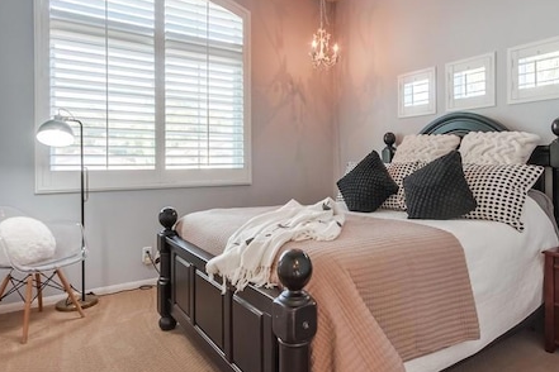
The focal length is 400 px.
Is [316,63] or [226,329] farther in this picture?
[316,63]

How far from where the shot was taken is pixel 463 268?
1714mm

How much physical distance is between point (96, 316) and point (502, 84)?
3.29 m

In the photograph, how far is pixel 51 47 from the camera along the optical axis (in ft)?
9.91

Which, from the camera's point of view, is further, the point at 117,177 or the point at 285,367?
the point at 117,177

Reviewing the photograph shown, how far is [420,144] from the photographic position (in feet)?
9.80

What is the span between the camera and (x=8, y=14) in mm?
2901

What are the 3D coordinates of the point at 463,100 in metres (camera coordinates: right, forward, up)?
(1.47, 3.01, 0.68)

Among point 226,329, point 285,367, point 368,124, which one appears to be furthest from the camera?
point 368,124

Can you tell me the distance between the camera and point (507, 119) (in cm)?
273

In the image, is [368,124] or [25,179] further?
[368,124]

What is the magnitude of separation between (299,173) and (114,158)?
1802 mm

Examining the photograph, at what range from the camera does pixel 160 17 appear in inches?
133

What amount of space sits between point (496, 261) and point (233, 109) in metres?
2.66

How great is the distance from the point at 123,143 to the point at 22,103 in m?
0.71

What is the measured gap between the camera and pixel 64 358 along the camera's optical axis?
2.29 metres

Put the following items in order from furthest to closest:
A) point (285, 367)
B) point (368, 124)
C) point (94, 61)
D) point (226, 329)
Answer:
point (368, 124)
point (94, 61)
point (226, 329)
point (285, 367)

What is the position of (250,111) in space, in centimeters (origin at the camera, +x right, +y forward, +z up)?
(-27, 387, 73)

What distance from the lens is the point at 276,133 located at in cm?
406

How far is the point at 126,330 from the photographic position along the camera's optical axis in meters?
2.62

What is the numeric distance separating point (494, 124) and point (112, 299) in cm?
313

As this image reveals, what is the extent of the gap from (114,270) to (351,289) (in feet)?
8.38

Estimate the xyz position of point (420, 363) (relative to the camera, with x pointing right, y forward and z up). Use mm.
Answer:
(556, 1559, -697)
